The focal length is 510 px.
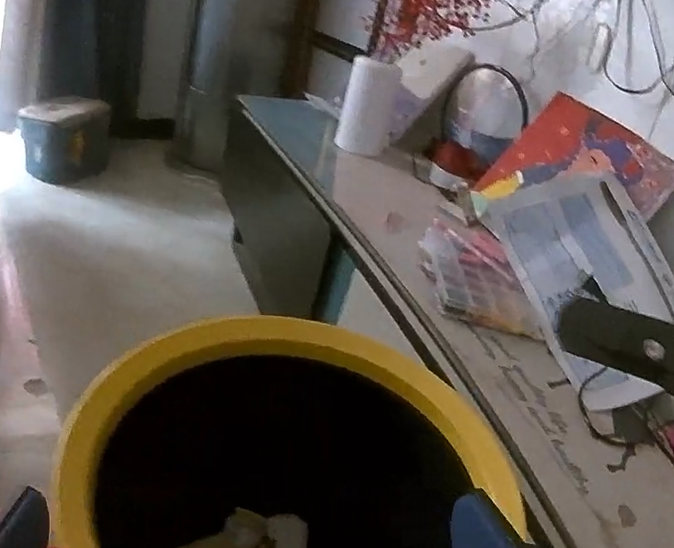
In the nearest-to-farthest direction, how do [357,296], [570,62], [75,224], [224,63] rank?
[357,296], [570,62], [75,224], [224,63]

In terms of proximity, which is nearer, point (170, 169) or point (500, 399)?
point (500, 399)

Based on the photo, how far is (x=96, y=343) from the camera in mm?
992

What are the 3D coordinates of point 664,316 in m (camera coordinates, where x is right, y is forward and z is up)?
(0.440, 0.577, -0.036)

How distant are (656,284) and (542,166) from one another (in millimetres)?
293

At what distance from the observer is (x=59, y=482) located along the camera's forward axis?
0.206 m

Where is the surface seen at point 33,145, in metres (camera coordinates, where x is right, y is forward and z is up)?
(-1.005, 1.486, 0.481)

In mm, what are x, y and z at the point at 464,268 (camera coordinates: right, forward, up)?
(165, 644, 11)

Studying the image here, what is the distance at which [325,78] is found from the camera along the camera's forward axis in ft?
5.560

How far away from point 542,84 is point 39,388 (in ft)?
3.693

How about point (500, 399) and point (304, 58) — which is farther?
point (304, 58)

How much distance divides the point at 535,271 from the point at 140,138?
1756 millimetres

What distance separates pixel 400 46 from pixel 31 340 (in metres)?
0.984

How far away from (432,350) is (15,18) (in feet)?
5.974

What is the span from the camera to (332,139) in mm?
1063

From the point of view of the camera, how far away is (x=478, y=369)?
51.9cm

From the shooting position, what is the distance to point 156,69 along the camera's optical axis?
1.809m

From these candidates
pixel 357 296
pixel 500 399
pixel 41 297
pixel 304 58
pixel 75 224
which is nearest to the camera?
pixel 500 399

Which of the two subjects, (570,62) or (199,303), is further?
(199,303)

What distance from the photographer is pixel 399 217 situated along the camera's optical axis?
30.99 inches

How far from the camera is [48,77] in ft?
5.202

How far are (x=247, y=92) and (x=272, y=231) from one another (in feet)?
3.051

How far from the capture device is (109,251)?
50.68 inches
